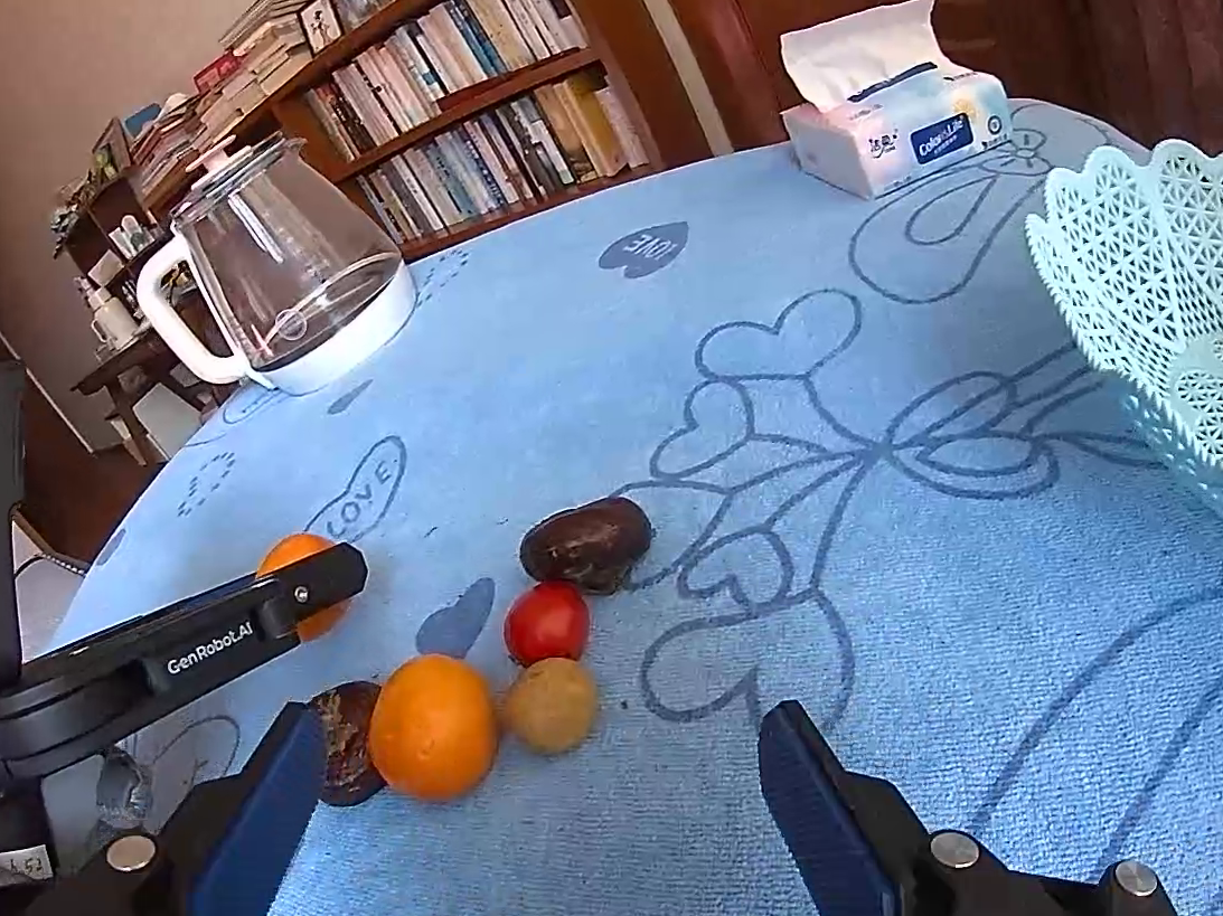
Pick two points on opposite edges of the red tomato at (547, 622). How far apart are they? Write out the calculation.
Actual span ≈ 2.7 cm
Edge pixels: (503, 631), (590, 615)
Apparent span = sqrt((590 - 503)^2 + (631 - 615)^2) = 88 px
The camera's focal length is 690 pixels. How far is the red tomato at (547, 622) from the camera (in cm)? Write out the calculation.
Depth = focal length * actual span / apparent span = 690 * 2.7 / 88 = 21.2 cm
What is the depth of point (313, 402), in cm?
47.1
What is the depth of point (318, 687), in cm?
26.0
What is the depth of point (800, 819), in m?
0.093
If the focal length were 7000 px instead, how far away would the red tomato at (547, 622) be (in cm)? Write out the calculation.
Depth = focal length * actual span / apparent span = 7000 * 2.7 / 88 = 214.8 cm
